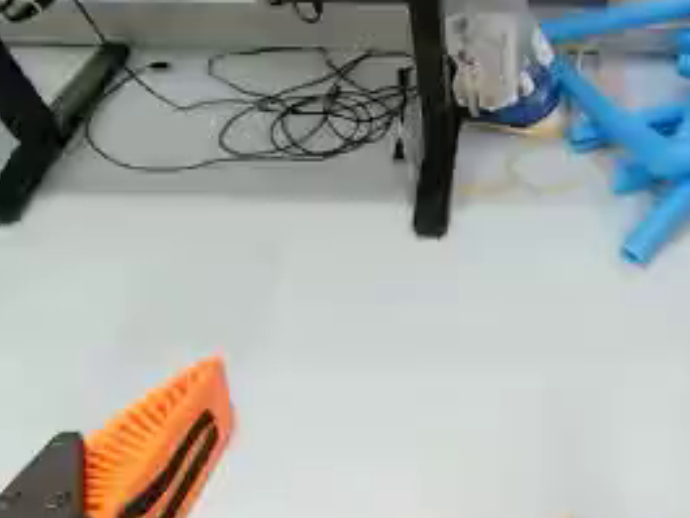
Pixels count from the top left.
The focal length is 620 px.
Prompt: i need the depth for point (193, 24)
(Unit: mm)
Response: The camera is 1645 millimetres from point (193, 24).

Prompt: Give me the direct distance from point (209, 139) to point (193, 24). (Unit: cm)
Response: It's about 36.4 centimetres.

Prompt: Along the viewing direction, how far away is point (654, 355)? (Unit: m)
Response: Depth: 0.962 metres.

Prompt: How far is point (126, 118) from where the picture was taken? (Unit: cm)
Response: 156.3 centimetres, roughly.

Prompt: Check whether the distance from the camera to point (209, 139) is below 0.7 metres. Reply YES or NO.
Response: NO

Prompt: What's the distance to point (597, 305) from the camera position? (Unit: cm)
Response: About 103.7 centimetres from the camera.

